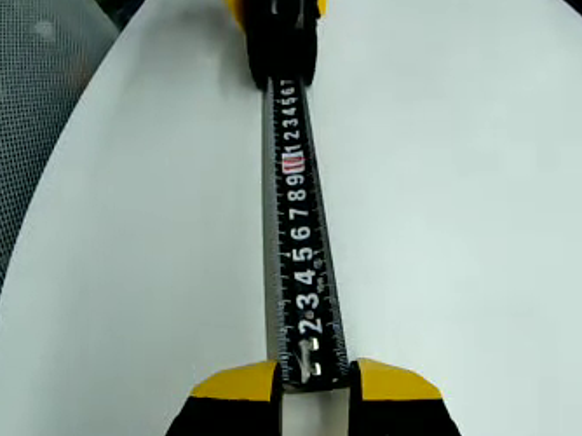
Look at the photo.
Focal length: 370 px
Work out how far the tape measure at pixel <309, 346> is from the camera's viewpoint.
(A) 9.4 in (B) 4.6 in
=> B
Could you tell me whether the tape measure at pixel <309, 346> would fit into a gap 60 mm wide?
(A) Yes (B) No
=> A
